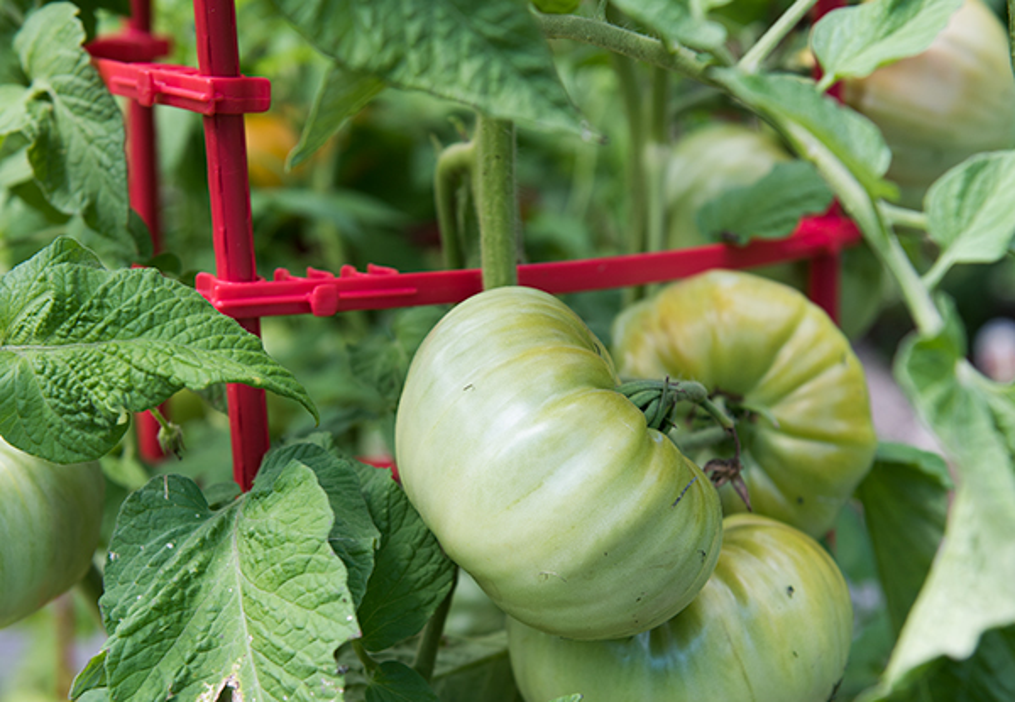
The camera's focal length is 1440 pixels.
Prompt: The horizontal red crossbar at pixel 532,274 vs the spot at 640,459: is the first one farther from the camera? Reply YES or NO.
Response: YES

Prompt: Looking at this photo, would you say the spot at 241,273 is nearer to the camera than the spot at 978,235? Reply YES or NO.
Response: NO

Prompt: Depth reading at the tomato leaf at pixel 400,565 in meters?
Response: ~0.469 metres

Prompt: Estimate how far from the lens the spot at 427,428 is. [meters]
Response: ~0.442 metres

Prompt: In three-dimensional space, how far apart are the horizontal red crossbar at pixel 532,274 and the tomato leaf at pixel 400,565 in meters?
Response: ~0.123 metres

Prompt: Between the spot at 640,459 and the spot at 978,235, what's the distance in meters?
Response: ~0.116 metres

